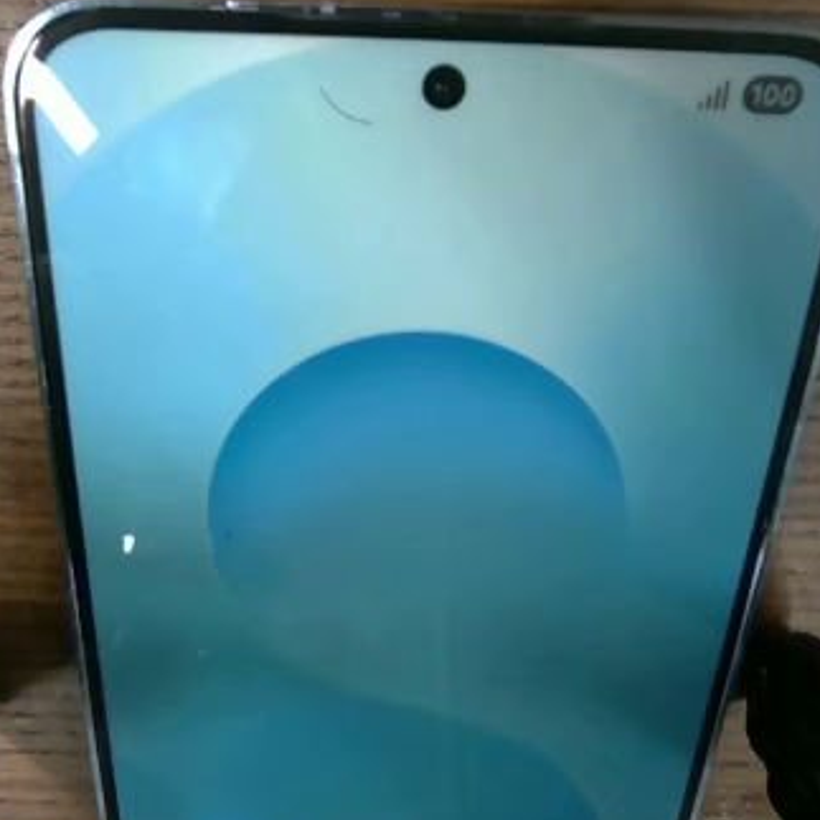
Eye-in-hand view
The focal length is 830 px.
fingertip-to-phone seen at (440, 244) lateral offset ... Right by 0.6 cm
required vertical fingertip shift to the phone, wrist frame ... Up by 5.0 cm
the phone range from camera ... 7.5 cm
